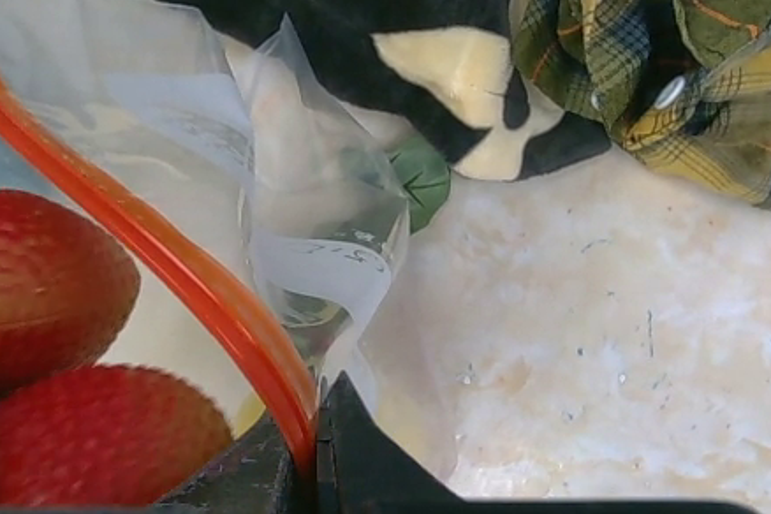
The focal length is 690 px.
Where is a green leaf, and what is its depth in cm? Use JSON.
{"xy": [419, 168], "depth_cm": 37.1}
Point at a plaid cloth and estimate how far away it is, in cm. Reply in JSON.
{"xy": [713, 13], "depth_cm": 22.3}
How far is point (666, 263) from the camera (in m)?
0.37
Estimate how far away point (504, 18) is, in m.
0.29
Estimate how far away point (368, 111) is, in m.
0.38
